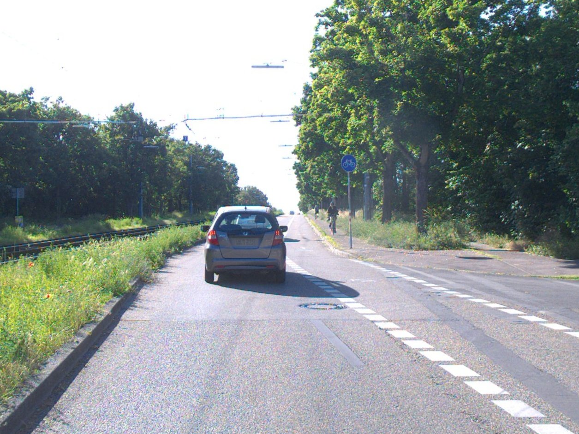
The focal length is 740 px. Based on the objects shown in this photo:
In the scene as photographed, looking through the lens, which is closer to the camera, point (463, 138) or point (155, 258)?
point (155, 258)

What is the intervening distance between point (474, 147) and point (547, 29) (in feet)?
36.2

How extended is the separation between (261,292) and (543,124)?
1861 cm

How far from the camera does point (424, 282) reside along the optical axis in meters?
15.5

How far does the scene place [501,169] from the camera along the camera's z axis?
27006mm

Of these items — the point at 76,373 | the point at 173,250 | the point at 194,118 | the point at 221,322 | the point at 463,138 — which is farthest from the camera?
the point at 194,118

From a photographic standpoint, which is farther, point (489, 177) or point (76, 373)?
point (489, 177)

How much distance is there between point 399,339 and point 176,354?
103 inches

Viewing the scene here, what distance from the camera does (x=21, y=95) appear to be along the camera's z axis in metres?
57.1

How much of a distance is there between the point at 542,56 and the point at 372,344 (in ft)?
62.3

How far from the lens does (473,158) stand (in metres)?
36.1

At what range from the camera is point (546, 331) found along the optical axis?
9.33 meters

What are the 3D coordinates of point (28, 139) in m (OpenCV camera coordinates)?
(-20.13, -5.74, 57.13)

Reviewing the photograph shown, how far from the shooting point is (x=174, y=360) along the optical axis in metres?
7.34

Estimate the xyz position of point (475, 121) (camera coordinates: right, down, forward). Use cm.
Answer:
(791, -389, 3178)

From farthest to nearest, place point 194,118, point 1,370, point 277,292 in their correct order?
point 194,118
point 277,292
point 1,370

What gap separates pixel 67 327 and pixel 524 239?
20.8 m

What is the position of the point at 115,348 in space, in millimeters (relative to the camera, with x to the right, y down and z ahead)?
(-1843, 1332, 7891)

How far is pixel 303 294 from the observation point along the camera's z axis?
1298 centimetres

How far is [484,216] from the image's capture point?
3112 cm

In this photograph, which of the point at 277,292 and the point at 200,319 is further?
the point at 277,292

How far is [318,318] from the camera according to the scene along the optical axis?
10.1 m

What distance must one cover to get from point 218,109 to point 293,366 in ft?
138
